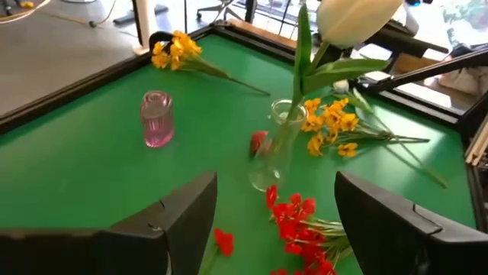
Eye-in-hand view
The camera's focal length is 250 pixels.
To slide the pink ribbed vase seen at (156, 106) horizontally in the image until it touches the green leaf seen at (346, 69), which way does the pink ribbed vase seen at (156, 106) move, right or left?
right
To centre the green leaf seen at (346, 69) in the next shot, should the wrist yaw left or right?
right
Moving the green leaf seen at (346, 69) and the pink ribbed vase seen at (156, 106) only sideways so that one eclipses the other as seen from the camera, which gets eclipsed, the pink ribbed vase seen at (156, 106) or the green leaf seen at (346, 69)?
the pink ribbed vase
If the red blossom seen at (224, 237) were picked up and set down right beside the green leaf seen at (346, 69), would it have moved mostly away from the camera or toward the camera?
toward the camera
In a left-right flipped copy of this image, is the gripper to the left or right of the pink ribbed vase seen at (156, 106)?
left
